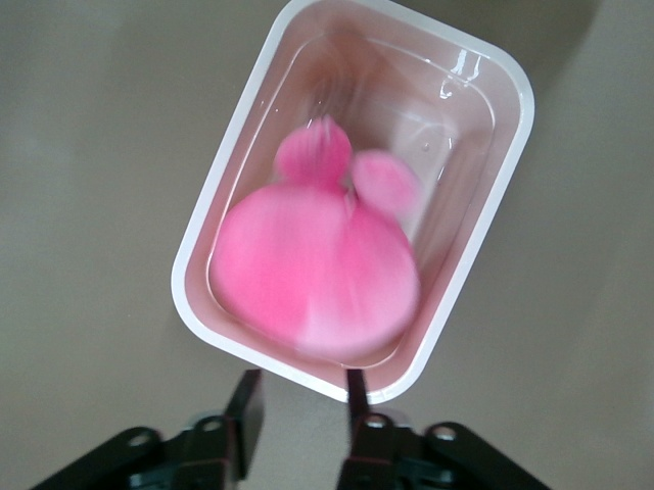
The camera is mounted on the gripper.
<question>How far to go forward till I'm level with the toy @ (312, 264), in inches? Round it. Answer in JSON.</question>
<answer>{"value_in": 7}</answer>
